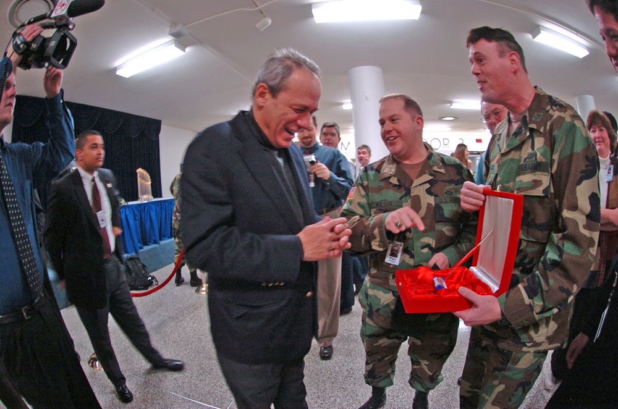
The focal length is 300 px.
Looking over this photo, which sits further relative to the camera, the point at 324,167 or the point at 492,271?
the point at 324,167

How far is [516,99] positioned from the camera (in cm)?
114

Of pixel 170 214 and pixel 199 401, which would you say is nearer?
pixel 199 401

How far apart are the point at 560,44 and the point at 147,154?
439 inches

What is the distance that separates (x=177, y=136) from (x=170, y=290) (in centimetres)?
911

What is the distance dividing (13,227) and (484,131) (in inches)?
721

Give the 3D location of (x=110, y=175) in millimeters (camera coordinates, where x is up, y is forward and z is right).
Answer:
(260, 2639, -1753)

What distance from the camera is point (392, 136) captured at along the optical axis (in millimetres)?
1620

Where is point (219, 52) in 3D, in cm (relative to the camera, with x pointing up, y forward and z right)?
(278, 546, -163)

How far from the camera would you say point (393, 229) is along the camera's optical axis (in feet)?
4.13

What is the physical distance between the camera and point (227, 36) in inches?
191

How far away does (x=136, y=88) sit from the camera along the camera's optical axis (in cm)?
702

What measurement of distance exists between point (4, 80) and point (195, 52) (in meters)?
4.90

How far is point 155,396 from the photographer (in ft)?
6.88

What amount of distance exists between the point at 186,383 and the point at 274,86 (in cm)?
226

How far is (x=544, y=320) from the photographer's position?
108 centimetres

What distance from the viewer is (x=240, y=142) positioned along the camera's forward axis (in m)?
0.99

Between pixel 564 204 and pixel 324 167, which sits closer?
pixel 564 204

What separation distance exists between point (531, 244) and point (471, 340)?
550mm

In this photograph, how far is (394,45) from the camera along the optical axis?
5.27 m

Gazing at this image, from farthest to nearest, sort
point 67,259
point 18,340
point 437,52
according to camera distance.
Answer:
point 437,52 → point 67,259 → point 18,340

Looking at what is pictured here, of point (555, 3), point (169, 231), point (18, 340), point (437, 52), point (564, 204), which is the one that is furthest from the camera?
point (169, 231)

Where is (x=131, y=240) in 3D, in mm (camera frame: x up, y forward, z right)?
(-655, 5496, -3276)
